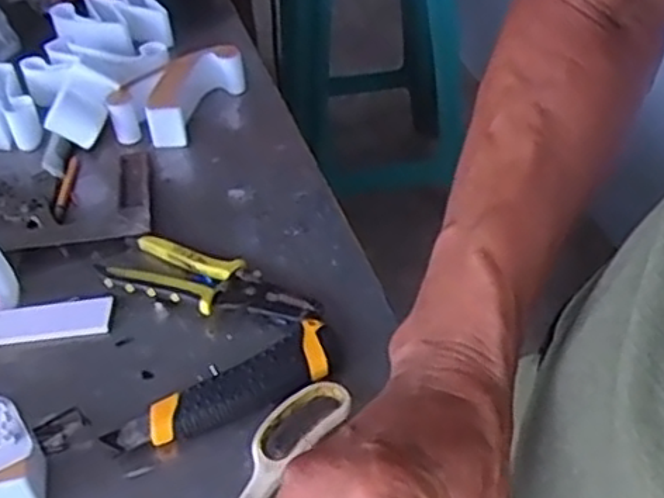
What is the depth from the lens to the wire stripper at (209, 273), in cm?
62.0
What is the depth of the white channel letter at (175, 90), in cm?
78.8
